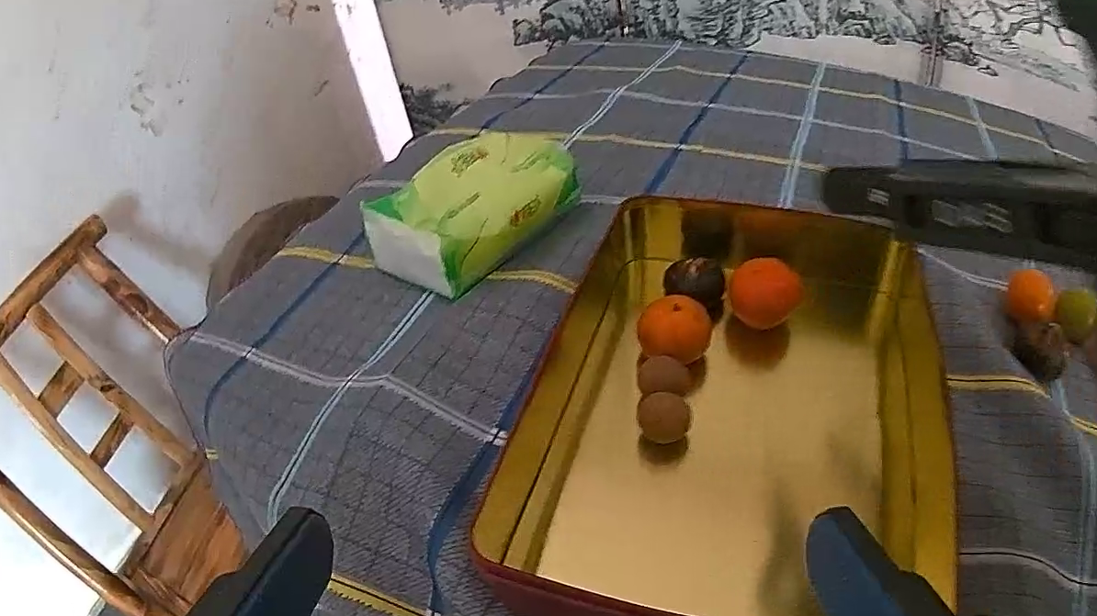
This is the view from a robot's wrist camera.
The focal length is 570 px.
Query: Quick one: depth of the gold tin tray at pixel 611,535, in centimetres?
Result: 23.5 centimetres
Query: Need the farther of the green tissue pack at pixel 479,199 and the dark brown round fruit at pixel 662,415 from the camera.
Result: the green tissue pack
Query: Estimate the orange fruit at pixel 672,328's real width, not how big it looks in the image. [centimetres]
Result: 3.8 centimetres
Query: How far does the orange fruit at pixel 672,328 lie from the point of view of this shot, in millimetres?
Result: 279 millimetres
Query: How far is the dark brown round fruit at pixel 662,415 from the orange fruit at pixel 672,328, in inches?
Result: 1.9 inches
